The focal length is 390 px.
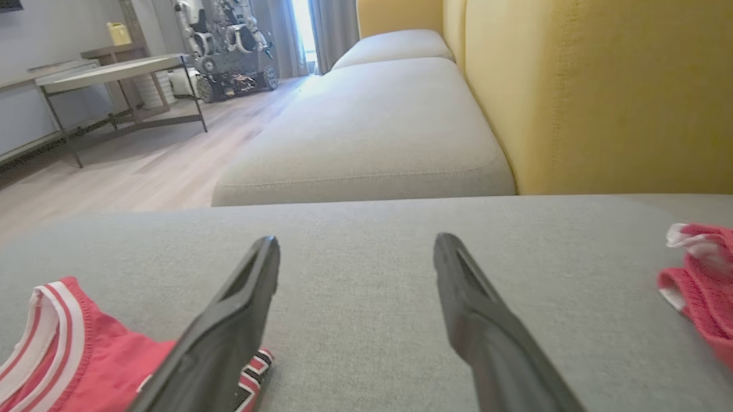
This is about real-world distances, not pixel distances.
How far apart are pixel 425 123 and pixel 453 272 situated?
72.0 cm

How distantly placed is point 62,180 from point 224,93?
5.346 feet

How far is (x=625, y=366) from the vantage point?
0.24m

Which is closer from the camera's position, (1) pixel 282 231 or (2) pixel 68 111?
(1) pixel 282 231

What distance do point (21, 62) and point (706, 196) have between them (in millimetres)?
3321

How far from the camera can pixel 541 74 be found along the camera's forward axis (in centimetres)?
54.9

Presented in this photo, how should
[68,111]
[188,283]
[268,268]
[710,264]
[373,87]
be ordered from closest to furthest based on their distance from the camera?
[268,268]
[710,264]
[188,283]
[373,87]
[68,111]

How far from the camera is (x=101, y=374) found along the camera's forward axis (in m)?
0.24

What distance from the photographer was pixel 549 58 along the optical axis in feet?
1.73

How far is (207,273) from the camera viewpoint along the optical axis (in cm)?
37.1

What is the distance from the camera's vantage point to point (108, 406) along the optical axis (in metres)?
0.21

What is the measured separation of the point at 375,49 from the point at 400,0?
81.5cm

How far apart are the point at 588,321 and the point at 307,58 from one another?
3.88 m

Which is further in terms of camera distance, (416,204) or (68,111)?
(68,111)

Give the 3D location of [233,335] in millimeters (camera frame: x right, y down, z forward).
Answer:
(-27, 26, 75)

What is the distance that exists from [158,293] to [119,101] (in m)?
2.97

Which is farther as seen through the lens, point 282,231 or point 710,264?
point 282,231

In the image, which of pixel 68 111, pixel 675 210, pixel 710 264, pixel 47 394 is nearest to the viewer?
pixel 47 394

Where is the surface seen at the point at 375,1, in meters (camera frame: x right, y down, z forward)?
(0.058, -1.424, 2.702)

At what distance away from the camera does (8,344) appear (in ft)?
1.05

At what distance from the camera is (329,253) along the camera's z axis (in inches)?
14.80

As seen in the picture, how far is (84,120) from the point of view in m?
2.40

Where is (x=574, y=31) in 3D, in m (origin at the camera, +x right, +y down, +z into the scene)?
(0.259, -0.218, 0.489)
